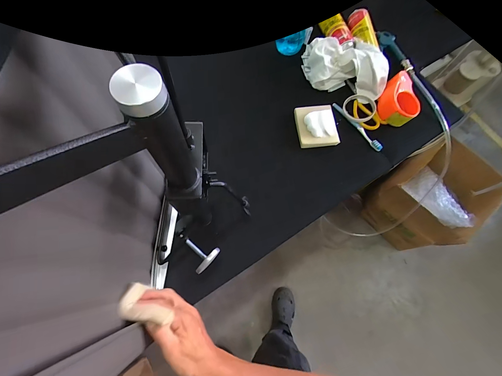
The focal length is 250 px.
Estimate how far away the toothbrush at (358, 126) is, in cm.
69.7
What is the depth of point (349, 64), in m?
0.681
